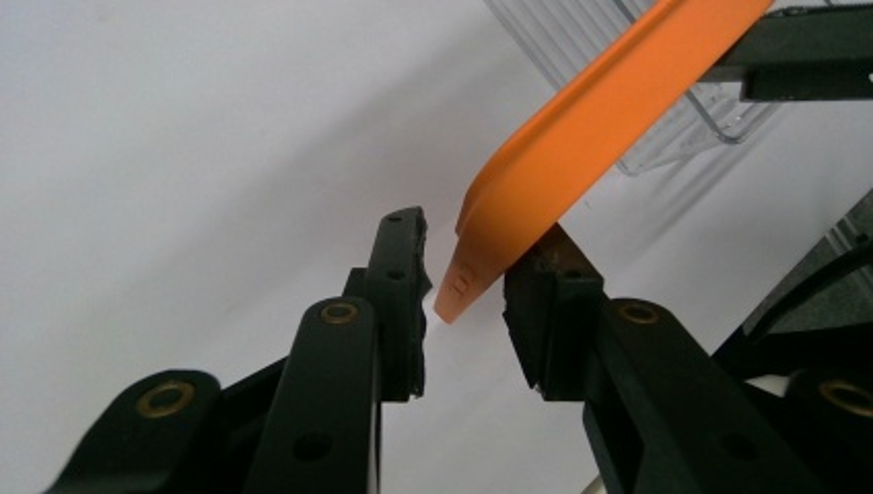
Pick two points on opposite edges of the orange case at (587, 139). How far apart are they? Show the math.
Physical span ≈ 1.4 cm
Edge pixels: (551, 103), (612, 164)
Span in pixels = √((612 − 551)² + (164 − 103)²) = 86 px
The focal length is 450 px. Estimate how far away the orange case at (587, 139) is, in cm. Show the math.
Distance = focal length × physical span / span in pixels = 450 × 1.4 / 86 = 7.3 cm
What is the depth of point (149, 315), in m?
0.216
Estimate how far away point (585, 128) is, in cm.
7.0
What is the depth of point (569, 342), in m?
0.079
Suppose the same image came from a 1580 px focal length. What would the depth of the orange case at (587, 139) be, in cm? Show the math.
Distance = focal length × physical span / span in pixels = 1580 × 1.4 / 86 = 25.7 cm
